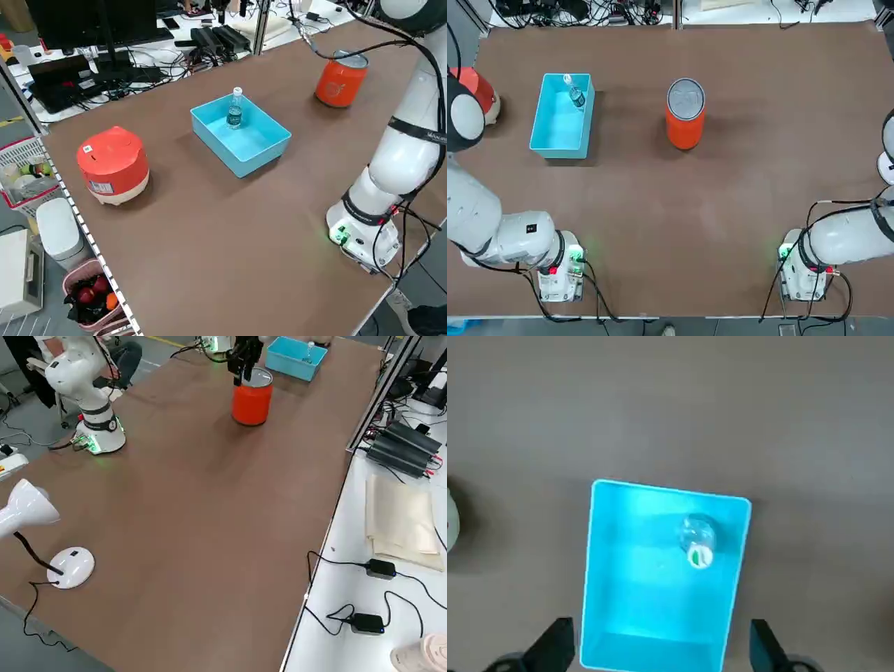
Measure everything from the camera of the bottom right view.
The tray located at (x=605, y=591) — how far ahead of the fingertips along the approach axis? 40 centimetres in the pointing direction.
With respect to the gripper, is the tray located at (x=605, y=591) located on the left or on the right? My answer: left.
